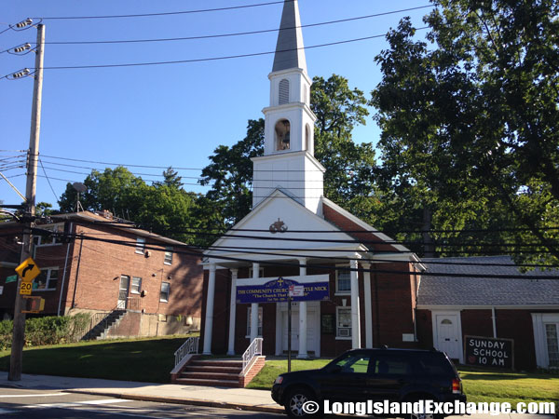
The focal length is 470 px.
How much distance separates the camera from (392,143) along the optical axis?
976 inches

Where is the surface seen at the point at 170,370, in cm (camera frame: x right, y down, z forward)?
(-466, 685, 1995)

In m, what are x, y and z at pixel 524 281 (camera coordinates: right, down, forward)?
(13.52, 3.99, 25.89)

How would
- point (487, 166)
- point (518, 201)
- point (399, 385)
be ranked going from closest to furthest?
1. point (399, 385)
2. point (487, 166)
3. point (518, 201)

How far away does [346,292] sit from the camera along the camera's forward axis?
25281 millimetres

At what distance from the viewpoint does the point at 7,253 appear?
3372cm

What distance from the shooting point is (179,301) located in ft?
129

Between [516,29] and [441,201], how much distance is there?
724cm

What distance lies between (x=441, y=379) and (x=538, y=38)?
10.7 m

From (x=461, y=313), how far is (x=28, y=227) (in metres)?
20.7

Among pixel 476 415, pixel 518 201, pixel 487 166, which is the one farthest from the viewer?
pixel 518 201

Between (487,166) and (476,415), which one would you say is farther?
(487,166)

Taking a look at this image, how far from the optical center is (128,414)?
10977mm

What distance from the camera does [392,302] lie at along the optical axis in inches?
965

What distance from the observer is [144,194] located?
5819 centimetres

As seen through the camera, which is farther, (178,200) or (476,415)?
(178,200)

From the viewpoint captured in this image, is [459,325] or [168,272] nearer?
[459,325]

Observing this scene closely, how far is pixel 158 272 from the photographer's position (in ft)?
122

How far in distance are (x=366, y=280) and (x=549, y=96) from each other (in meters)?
12.9

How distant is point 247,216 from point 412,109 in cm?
1241

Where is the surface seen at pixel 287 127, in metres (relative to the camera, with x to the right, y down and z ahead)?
(0.51, -5.27, 29.92)

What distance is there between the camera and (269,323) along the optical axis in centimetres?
2647

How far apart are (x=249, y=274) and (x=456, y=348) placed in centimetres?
1196
